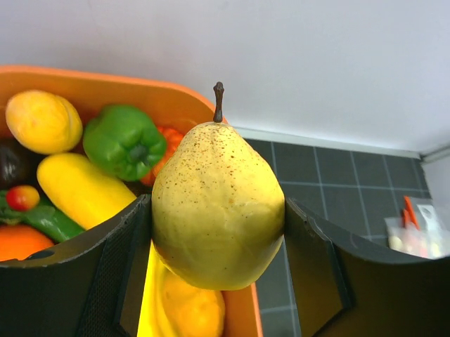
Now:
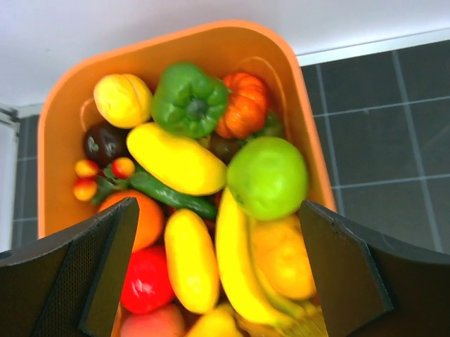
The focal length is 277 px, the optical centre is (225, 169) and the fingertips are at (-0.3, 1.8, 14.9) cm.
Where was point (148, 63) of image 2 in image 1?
[86, 94]
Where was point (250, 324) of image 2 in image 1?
out of view
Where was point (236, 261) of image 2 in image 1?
[146, 312]
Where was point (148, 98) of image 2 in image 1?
[79, 129]
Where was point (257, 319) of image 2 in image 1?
out of view
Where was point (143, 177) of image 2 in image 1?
[48, 212]
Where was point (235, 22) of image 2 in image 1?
[187, 90]
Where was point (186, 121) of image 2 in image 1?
[125, 163]
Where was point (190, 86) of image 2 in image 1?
[142, 132]
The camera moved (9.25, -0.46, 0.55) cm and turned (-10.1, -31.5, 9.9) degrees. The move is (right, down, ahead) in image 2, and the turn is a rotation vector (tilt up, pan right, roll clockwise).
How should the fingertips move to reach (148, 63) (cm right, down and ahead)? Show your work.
Same point in image 1: (86, 94)
Lens distortion: small
Without the rotation = (86, 94) rotated by (10.1, 31.5, -9.9) degrees = (231, 61)
Disparity in x = 231 − 148 = 83 px
Pixels from centre = 231 − 225 = 6 px
Depth = (focal length × move right − pixels from centre × move ahead) / disparity = (277 × 9.25 − 6 × 0.55) / 83 = (2562.25 − 3.3) / 83 = 2558.95 / 83 = 30.8 cm
Right of the camera ≈ -8.7 cm
Down from the camera ≈ -11.9 cm
From the fingertips = (right, down, depth) − fingertips = (-8.7, -11.9, 30.8) − (-0.3, 1.8, 14.9) = (-8.4, -13.7, 15.9) cm
Between the fingers? no
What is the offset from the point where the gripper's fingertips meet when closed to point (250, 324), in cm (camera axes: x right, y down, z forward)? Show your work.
Same point in image 1: out of view, so can't triangulate
Depth by eye ≈ 28.2 cm
Right of the camera = (x − centre x) × depth / focal length = (250 − 225) × 28.2 / 277 = 2.5 cm
Down from the camera = (y − centre y) × depth / focal length = (324 − 169) × 28.2 / 277 = 15.8 cm
From the fingertips = (right, down, depth) − fingertips = (2.5, 15.8, 28.2) − (-0.3, 1.8, 14.9) = (2.8, 14.0, 13.3) cm
Between the fingers? no
